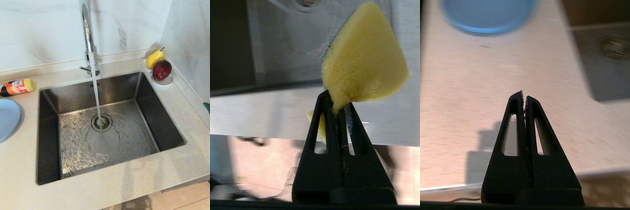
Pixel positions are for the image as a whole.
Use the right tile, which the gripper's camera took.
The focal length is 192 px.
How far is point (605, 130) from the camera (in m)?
0.28
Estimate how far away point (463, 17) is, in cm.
37.5
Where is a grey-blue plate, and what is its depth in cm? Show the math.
Pixel: (488, 15)
Opposite edges: (447, 17), (528, 17)
Apparent size = 528 − 447 = 81 px
Actual size ≈ 15.4 cm
Depth = focal length × actual size / apparent size = 192 × 15.4 / 81 = 36.5 cm
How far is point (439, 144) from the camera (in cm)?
27.8
